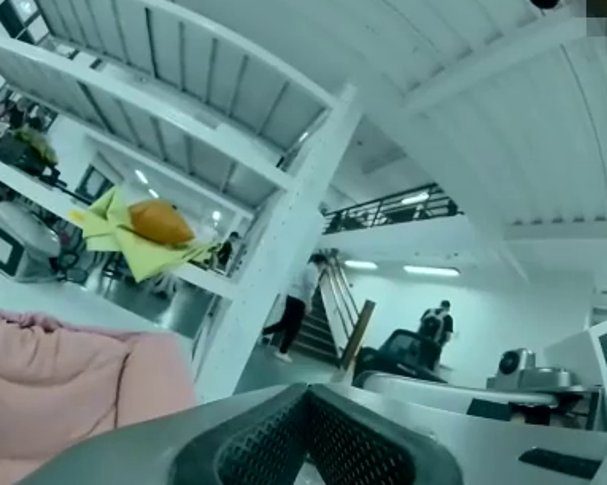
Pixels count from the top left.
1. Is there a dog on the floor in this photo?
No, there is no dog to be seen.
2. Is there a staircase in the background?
Yes, with a railing.
3. Order pixel (161, 304) and the yellow cloth at (145, 255) by distance to the camera: which is closest?
The yellow cloth at (145, 255)
4. Let me know the depth of pixel (191, 132). [metres] Roughly is fine.
Approximately 0.7 m
5. does the camera sit more than 2 m from pixel (172, 244)
No
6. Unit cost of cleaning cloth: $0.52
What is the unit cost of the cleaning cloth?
The cleaning cloth costs $0.52 per unit.
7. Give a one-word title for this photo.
Workshop
